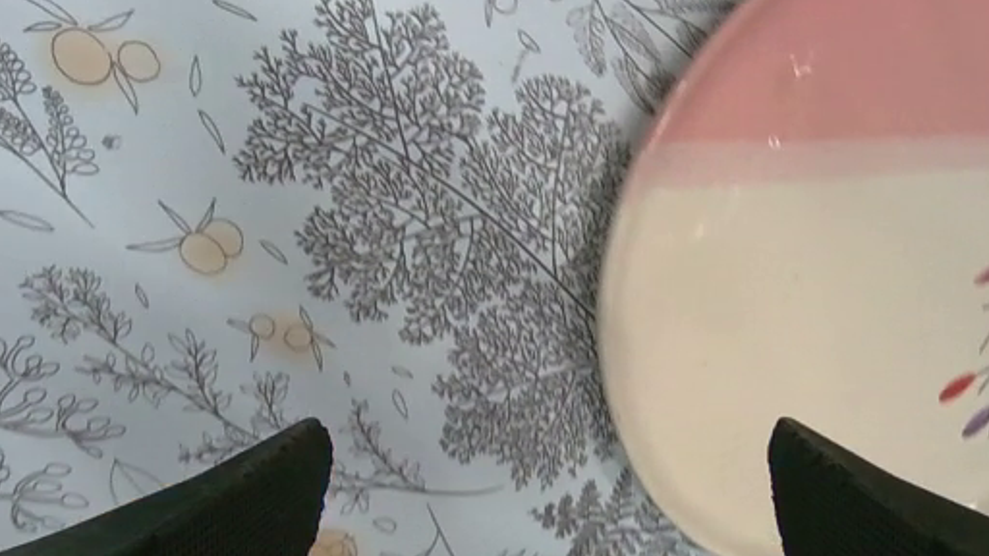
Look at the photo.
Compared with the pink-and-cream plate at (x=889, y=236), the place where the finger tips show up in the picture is lower.
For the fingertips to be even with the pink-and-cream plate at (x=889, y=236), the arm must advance 4 in.
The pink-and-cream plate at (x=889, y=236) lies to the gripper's right.
